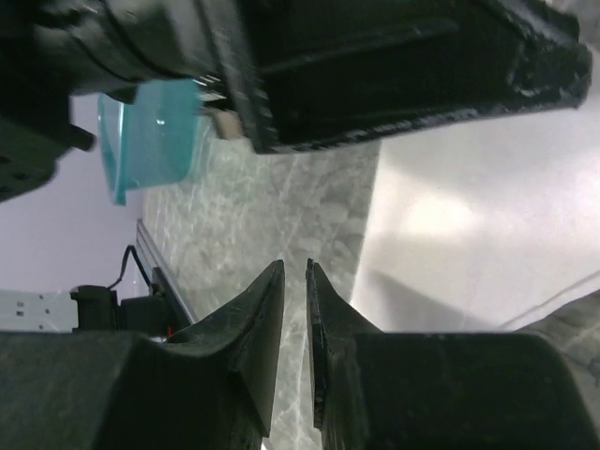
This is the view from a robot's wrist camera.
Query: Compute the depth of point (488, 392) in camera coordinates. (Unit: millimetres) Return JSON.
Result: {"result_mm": 30}
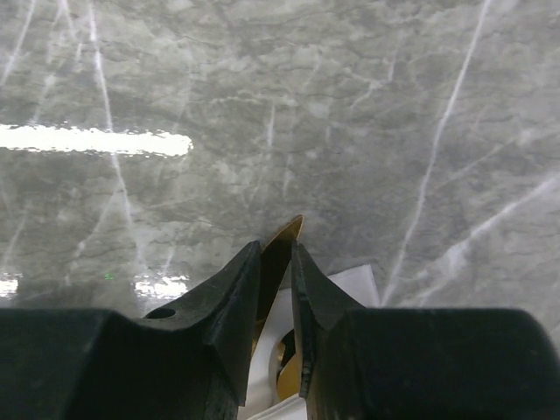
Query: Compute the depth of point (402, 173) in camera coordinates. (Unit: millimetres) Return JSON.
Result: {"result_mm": 157}
